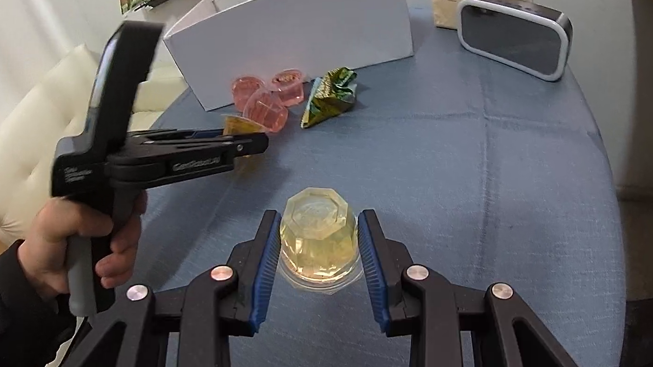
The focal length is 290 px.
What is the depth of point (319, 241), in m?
0.111
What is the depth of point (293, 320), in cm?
15.7
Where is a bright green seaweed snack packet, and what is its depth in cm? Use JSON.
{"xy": [333, 91], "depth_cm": 26.9}
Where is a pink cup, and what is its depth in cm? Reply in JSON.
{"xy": [289, 82], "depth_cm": 30.3}
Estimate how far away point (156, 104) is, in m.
1.051
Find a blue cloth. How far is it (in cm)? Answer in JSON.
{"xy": [478, 162], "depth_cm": 19.7}
